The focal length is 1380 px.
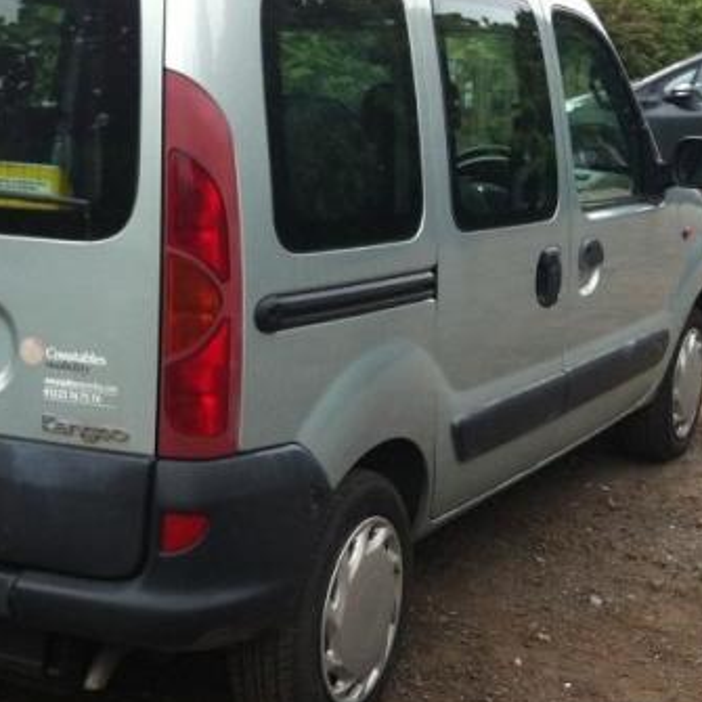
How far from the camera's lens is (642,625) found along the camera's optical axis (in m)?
4.09

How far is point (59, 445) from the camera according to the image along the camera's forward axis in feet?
8.62

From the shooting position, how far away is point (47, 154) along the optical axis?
8.58 ft

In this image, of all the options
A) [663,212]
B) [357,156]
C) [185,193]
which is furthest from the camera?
[663,212]

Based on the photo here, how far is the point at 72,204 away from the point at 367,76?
81 cm

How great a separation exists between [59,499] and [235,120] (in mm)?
796

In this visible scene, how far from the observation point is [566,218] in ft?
13.4

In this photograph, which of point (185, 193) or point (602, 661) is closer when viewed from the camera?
point (185, 193)

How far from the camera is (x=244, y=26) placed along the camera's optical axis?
2663 millimetres

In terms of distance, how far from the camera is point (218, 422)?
2636mm

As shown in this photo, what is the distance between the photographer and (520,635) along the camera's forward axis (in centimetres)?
396

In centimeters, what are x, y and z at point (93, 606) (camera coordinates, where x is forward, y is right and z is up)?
(261, -49, -48)

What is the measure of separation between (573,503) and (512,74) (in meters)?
1.86

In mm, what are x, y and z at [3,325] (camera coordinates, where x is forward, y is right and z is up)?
(2662, -678, 49)

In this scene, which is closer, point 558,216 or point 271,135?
point 271,135

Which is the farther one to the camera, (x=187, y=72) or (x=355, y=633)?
(x=355, y=633)

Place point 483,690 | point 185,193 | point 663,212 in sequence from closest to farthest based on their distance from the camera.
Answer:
point 185,193, point 483,690, point 663,212

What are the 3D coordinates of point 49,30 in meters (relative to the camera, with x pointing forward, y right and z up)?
(2.62, -0.58, 0.62)

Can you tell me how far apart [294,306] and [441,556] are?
1930 millimetres

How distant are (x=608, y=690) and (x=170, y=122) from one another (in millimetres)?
1987

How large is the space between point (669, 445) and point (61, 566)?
3421mm

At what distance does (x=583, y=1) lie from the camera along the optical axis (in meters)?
4.58

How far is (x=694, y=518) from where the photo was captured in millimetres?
5016
